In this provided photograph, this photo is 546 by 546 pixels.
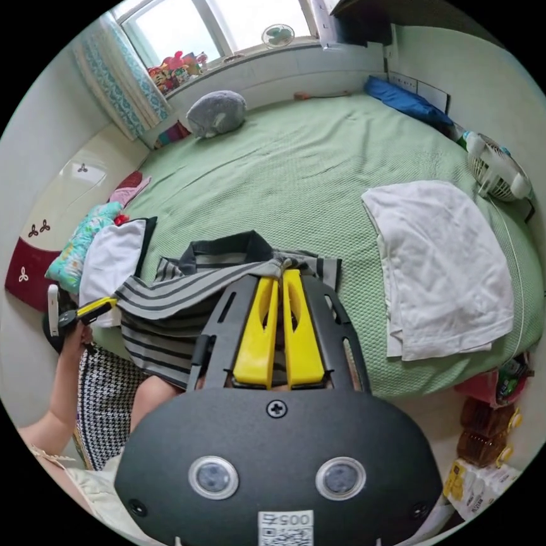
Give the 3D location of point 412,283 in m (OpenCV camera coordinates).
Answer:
(0.227, 0.016, 0.233)

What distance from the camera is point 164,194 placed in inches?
27.57

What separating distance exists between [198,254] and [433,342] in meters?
0.513

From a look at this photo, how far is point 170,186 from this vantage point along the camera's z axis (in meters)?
0.722

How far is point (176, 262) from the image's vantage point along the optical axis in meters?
0.447

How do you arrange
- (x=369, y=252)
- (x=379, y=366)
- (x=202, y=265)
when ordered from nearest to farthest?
(x=379, y=366), (x=369, y=252), (x=202, y=265)

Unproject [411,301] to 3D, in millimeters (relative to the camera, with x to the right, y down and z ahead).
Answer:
(219, 46, 226)

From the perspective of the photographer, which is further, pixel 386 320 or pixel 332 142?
pixel 332 142

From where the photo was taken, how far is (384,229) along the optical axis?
0.272m

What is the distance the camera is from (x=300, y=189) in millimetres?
413

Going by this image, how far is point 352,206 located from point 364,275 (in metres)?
0.160

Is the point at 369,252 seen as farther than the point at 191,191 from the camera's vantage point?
No

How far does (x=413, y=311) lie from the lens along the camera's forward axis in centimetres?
21.9

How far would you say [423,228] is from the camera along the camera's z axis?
0.774 feet

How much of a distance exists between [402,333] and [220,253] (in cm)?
38.6

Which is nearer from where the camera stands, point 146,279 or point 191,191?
point 146,279

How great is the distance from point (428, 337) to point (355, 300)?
0.454 feet

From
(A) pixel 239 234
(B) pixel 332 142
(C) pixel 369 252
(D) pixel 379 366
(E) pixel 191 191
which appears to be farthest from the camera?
(E) pixel 191 191

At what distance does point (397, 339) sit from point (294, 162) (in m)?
0.530

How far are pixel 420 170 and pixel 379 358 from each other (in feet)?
1.611

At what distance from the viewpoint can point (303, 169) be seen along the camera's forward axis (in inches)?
17.63

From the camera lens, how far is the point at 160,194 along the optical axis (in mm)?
724

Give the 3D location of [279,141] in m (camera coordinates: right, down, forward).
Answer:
(0.019, -0.526, 0.595)
